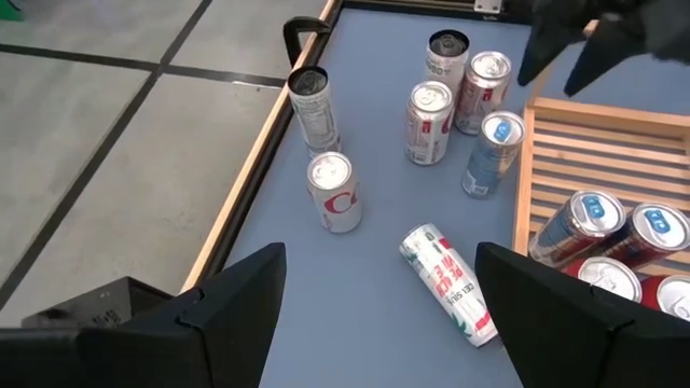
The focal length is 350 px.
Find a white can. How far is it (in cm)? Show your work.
Position in the image: (334, 184)
Edges: (313, 200), (358, 183)
Apparent size = √((358 − 313)² + (200 − 183)²) = 48 px
Actual size ≈ 6.1 cm
Depth = focal length × actual size ÷ apparent size = 350 × 6.1 ÷ 48 = 44.5 cm
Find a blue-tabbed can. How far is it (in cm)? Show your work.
Position in the image: (501, 134)
Edges: (474, 148), (512, 162)
Apparent size = √((512 − 474)² + (162 − 148)²) = 40 px
Actual size ≈ 5.2 cm
Depth = focal length × actual size ÷ apparent size = 350 × 5.2 ÷ 40 = 45.5 cm
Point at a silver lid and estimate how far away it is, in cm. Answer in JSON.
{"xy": [605, 273], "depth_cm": 34.3}
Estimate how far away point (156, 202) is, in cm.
148.4
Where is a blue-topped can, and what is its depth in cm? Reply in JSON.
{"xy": [588, 219], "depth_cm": 36.2}
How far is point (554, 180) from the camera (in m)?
0.554
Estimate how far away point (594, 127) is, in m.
0.587
